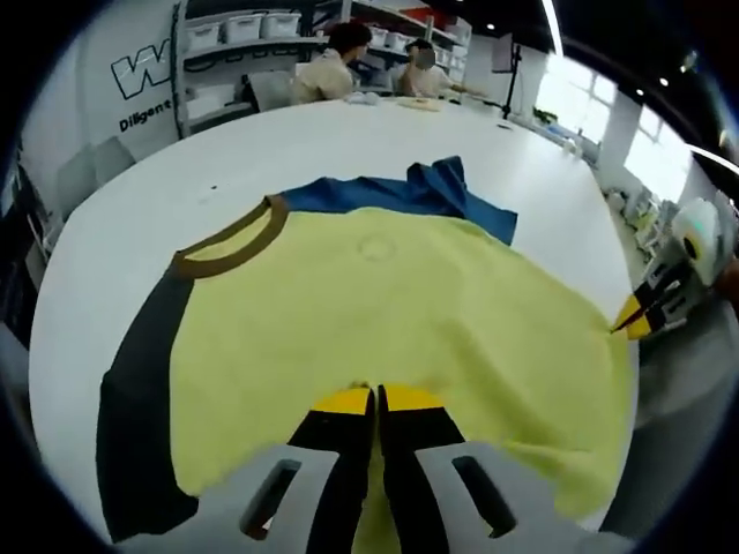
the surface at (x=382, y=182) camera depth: 11.7 inches
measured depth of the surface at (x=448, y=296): 7.4 inches
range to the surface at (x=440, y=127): 24.8 inches
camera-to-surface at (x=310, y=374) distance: 5.3 inches
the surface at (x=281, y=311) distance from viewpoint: 6.5 inches
